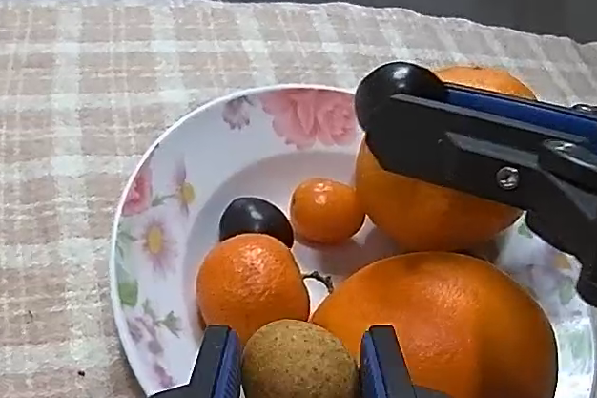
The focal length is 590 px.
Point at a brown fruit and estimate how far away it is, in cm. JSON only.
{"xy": [298, 369], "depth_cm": 11.5}
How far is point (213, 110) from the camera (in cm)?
21.5
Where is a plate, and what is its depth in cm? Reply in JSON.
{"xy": [256, 141], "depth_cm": 22.6}
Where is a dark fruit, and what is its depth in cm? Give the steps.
Position in the image: (251, 215)
Edge pixels: (221, 217), (290, 223)
Size in pixels = √((290 - 221)² + (223 - 217)²) = 69 px
Actual size ≈ 2.4 cm
Distance from the camera = focal length × actual size / size in pixels = 590 × 2.4 / 69 = 20.5 cm
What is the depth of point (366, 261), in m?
0.227
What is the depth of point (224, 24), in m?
0.310
